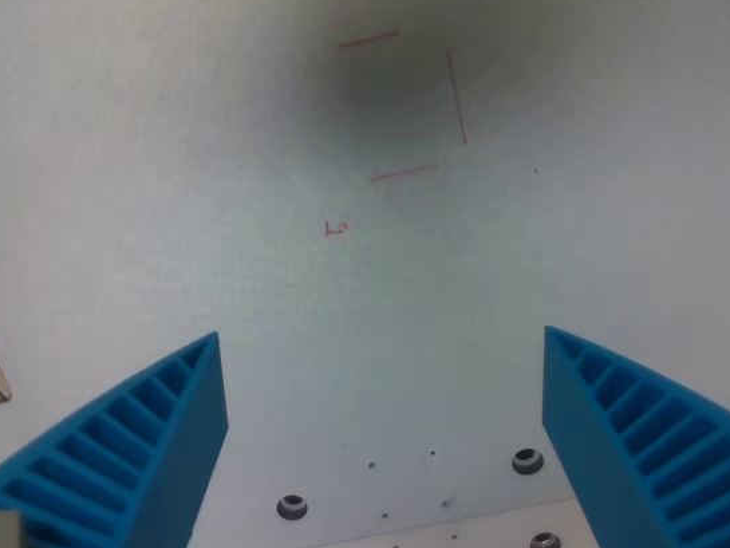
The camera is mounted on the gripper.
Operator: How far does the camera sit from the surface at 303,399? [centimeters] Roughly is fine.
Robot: That's 37 cm.
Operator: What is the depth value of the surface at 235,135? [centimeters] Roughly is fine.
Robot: Around 32 cm.
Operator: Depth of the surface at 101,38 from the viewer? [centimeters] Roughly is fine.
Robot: The depth is 31 cm.
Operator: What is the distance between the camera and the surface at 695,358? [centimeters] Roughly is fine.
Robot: It's 36 cm away.
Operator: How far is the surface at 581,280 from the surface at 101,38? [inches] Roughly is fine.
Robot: Just about 8 in.
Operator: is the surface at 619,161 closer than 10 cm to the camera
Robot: no
